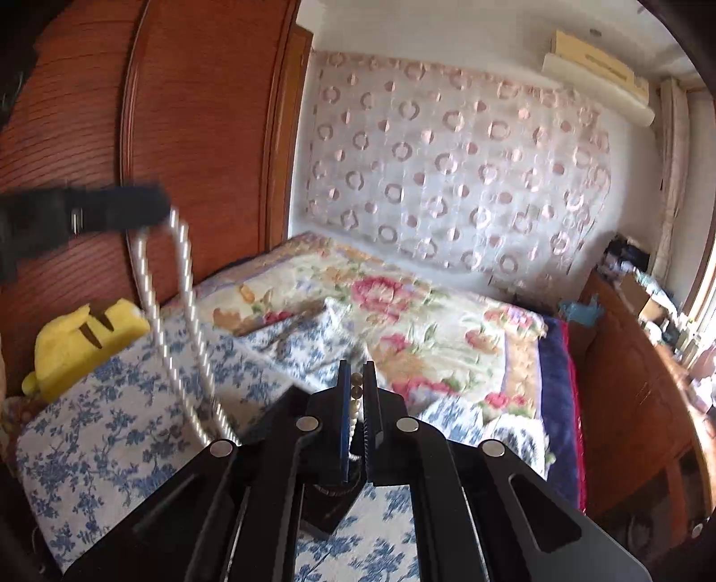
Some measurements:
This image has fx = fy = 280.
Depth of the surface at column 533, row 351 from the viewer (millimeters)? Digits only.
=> 960
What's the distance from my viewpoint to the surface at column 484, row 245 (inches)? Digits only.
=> 71
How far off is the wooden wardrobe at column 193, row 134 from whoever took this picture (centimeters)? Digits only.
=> 72
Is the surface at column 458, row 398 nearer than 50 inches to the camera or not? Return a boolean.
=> true
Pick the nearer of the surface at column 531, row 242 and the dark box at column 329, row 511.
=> dark box at column 329, row 511
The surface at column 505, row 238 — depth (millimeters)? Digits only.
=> 1712
